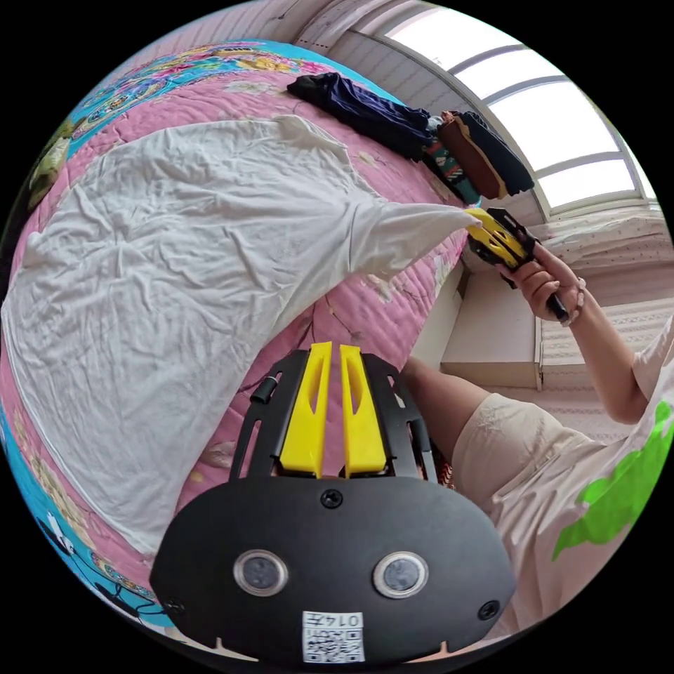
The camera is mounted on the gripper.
[request] I want to know how far the point at (484, 326) is from the camera. (Unit: mm) Number only.
[reply] 954
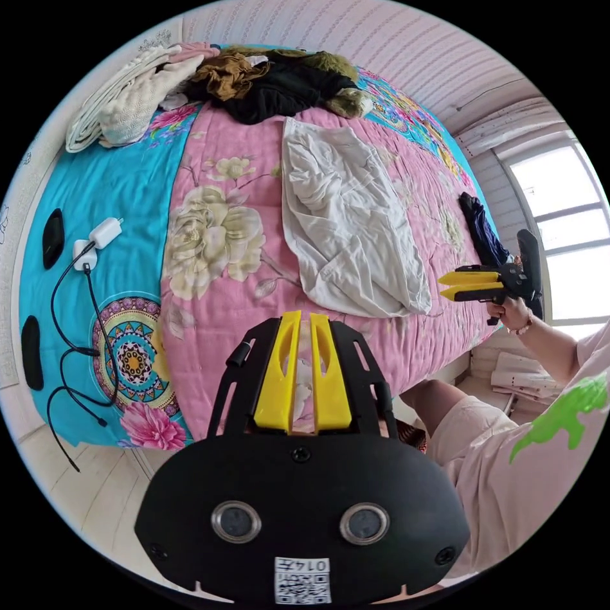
[request] I want to know how far the point at (173, 381) is from the camera. (Unit: mm) Number only.
[reply] 162
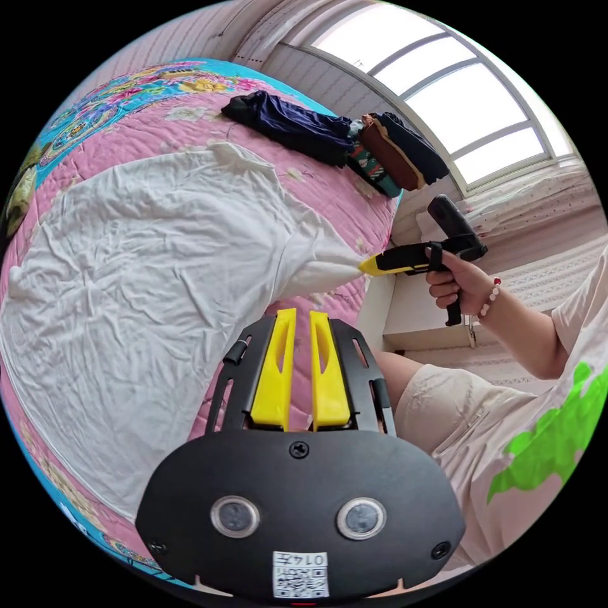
[request] I want to know how far the point at (443, 330) is from the camera. (Unit: mm) Number only.
[reply] 793
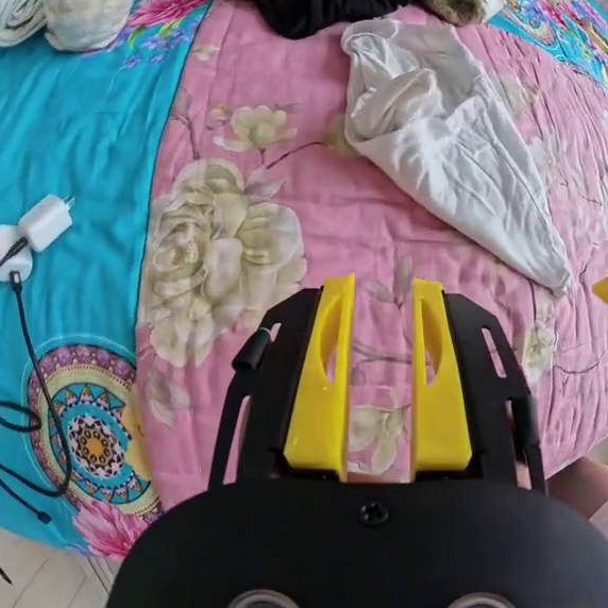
[request] I want to know how far the point at (332, 145) is from the camera. (Unit: mm) Number only.
[reply] 238
